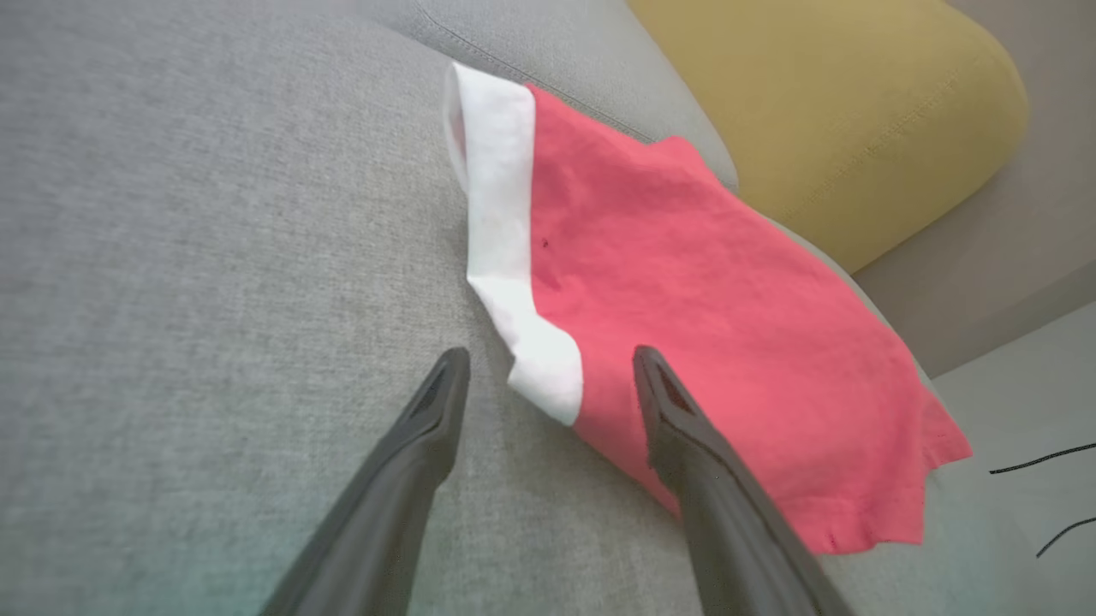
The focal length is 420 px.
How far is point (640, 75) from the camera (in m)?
0.565
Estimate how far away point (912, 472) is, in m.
0.139
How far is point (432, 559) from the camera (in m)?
0.092
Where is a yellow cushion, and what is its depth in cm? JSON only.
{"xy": [861, 97], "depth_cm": 57.8}
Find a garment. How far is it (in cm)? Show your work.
Position in the image: (626, 257)
Opposite edges: (450, 147), (921, 516)
Size in the image = sqrt((921 - 450)**2 + (516 - 147)**2) = 598 px
True size ~ 19.7 cm
Distance = focal length * true size / size in the image = 420 * 19.7 / 598 = 13.8 cm
